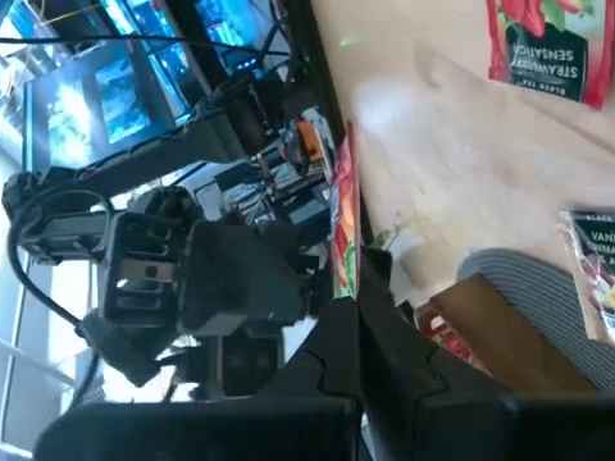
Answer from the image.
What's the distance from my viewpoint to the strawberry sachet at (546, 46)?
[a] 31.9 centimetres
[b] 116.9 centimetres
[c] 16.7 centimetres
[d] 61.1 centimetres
[c]
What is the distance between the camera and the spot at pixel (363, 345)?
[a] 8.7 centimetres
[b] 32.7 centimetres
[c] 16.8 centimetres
[a]
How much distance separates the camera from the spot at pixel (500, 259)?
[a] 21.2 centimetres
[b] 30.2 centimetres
[b]
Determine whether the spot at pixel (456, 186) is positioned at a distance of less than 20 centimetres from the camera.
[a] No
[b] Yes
[a]
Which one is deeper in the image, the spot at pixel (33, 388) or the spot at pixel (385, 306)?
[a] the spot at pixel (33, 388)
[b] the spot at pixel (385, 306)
[a]
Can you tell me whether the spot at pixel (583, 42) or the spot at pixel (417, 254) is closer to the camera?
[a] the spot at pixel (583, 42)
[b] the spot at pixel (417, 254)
[a]
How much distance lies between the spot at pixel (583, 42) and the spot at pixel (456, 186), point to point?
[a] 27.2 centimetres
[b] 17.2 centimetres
[b]
